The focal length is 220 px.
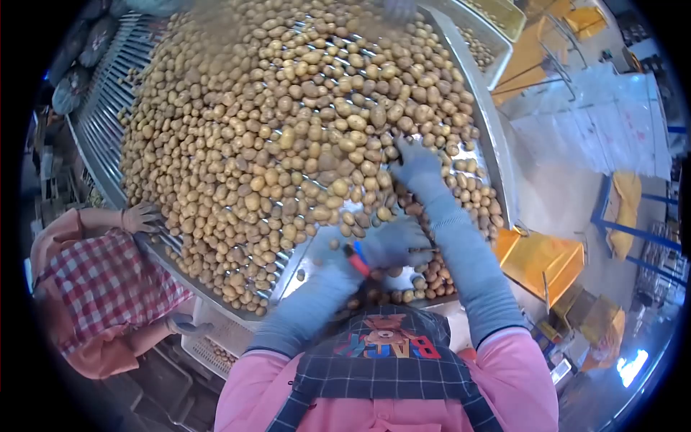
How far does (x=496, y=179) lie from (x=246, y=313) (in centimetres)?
77.2

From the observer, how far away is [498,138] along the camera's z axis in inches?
17.50

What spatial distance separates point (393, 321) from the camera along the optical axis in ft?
1.102

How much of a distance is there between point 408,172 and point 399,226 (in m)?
0.101

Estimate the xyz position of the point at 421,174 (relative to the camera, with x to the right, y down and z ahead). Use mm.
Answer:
(112, -60, 383)

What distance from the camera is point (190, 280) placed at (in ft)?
1.604

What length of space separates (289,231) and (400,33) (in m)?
0.553

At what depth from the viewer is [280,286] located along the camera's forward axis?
0.540m

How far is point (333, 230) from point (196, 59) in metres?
0.577

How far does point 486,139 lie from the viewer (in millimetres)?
463

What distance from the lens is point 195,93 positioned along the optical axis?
38.3 centimetres

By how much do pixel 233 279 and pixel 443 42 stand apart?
0.808m

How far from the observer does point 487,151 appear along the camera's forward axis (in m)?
0.478

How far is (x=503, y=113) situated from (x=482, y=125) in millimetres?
1305

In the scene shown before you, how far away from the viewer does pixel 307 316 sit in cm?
33.7

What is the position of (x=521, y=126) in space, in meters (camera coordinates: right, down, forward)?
(1.231, -0.621, 1.254)

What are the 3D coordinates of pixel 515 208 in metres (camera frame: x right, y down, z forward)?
(0.425, 0.000, 0.496)

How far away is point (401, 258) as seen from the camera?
0.390 metres
